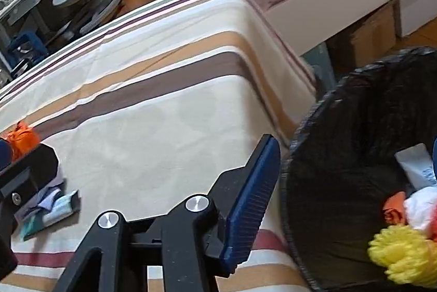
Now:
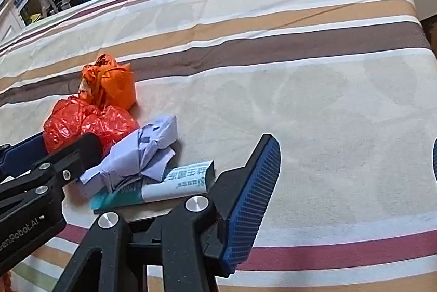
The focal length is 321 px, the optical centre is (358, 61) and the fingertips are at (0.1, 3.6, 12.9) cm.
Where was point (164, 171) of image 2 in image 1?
[52, 202]
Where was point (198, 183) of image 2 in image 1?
[66, 207]
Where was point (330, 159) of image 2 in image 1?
[144, 181]
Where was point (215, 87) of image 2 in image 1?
[87, 135]
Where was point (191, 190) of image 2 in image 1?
[65, 213]
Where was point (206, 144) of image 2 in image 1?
[78, 178]
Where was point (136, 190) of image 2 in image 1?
[40, 218]
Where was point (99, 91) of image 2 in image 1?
[17, 150]
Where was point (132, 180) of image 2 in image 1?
[35, 211]
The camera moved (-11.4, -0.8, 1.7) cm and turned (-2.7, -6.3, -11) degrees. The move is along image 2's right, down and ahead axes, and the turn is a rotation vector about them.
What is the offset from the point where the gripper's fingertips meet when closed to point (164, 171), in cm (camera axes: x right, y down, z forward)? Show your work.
Same point in image 1: (52, 202)
Lens distortion: too large to triangulate
Estimated depth ≈ 14.2 cm
Right of the camera ≈ -10.3 cm
Down from the camera ≈ 5.9 cm
Offset = (right, down, depth) - fingertips = (-10.3, 5.9, 14.2) - (0.1, 3.6, 12.9) = (-10.4, 2.3, 1.3) cm
Between the fingers? no
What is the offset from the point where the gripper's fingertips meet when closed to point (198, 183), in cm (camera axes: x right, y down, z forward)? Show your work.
Same point in image 1: (66, 207)
Lens distortion: too large to triangulate
Estimated depth ≈ 13.7 cm
Right of the camera ≈ -7.9 cm
Down from the camera ≈ 6.1 cm
Offset = (right, down, depth) - fingertips = (-7.9, 6.1, 13.7) - (0.1, 3.6, 12.9) = (-8.0, 2.5, 0.8) cm
Between the fingers? no
